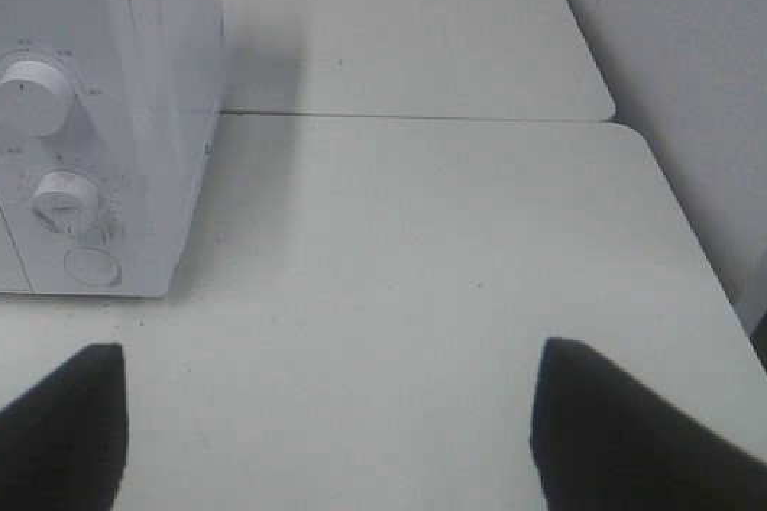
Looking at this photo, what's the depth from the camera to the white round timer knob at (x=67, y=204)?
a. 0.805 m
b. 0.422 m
b.
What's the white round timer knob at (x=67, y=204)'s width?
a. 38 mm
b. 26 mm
a.
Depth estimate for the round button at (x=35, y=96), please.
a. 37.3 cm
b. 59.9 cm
a.
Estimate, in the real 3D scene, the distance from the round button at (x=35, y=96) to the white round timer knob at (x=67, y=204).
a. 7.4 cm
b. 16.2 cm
a.
